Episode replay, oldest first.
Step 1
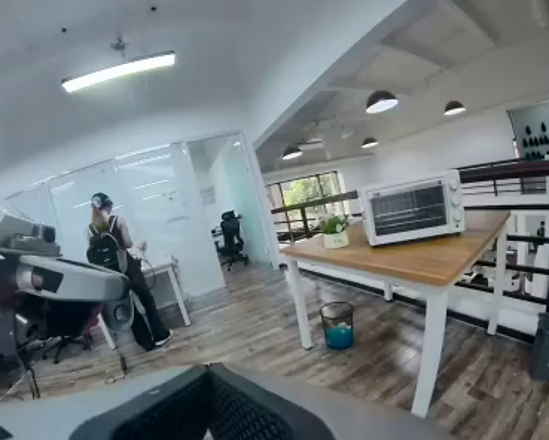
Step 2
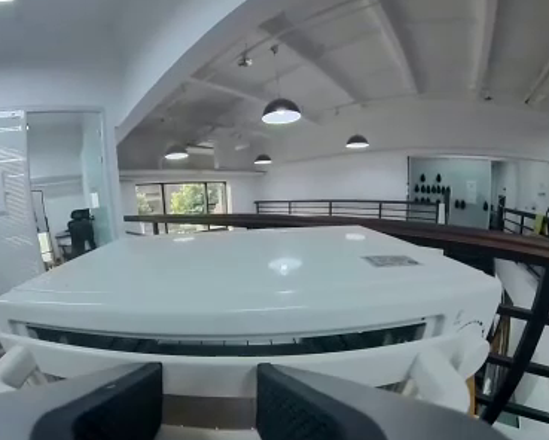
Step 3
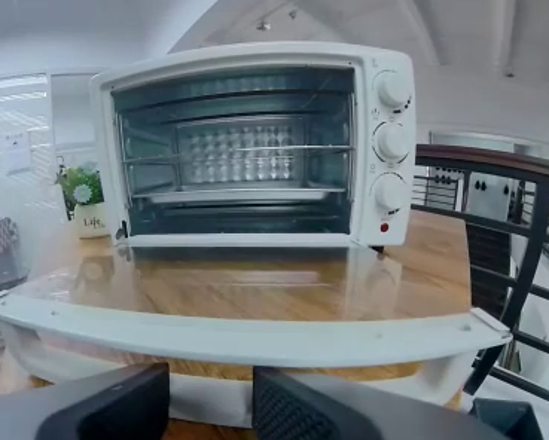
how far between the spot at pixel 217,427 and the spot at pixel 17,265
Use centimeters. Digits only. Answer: 331
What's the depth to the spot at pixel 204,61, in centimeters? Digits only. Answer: 24
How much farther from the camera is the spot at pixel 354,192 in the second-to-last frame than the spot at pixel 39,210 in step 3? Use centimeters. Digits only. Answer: 435
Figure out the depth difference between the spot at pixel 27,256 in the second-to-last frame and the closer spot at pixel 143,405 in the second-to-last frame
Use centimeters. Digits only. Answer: 150
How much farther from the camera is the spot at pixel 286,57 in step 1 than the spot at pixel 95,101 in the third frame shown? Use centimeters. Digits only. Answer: 241
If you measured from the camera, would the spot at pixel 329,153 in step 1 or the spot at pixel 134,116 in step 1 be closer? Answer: spot at pixel 134,116 in step 1
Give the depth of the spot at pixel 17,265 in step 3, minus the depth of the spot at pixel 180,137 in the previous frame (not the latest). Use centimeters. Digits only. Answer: -379
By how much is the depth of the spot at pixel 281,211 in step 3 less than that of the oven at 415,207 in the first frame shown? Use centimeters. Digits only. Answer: 68
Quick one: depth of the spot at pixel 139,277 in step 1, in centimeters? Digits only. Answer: 207
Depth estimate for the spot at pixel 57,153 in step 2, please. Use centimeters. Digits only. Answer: 223
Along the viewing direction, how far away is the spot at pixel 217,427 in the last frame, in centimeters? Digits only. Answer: 10
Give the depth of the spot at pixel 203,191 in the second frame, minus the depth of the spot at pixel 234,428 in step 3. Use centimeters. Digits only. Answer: 572
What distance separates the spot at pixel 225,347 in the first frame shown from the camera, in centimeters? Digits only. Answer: 187
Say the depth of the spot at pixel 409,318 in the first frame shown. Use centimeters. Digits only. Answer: 171
